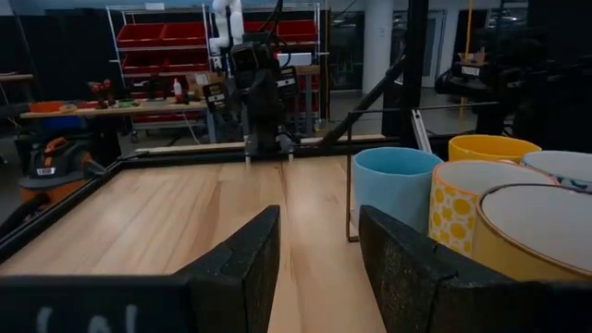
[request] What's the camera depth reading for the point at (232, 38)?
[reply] Around 2.71m.
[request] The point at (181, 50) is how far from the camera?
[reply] Roughly 3.67m from the viewpoint.
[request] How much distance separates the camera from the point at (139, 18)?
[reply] Somewhere near 3.76m.
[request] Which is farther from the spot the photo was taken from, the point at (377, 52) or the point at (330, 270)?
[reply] It's the point at (377, 52).
